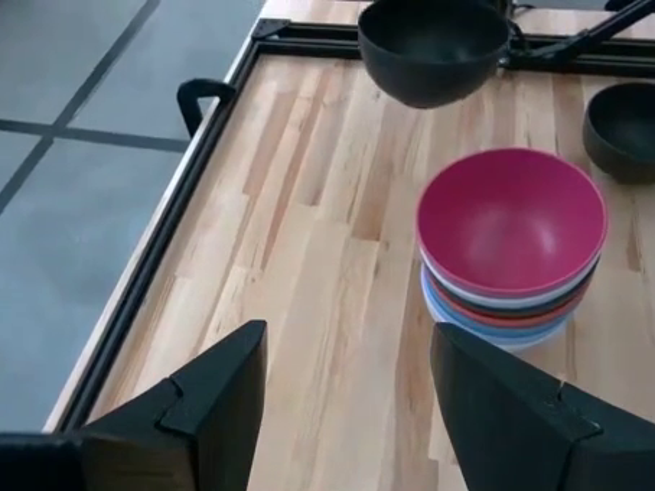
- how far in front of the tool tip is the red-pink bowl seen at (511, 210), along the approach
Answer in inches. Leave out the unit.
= 14.1
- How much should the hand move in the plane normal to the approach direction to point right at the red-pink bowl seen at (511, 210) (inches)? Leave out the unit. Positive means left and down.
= -7.2, 2.1
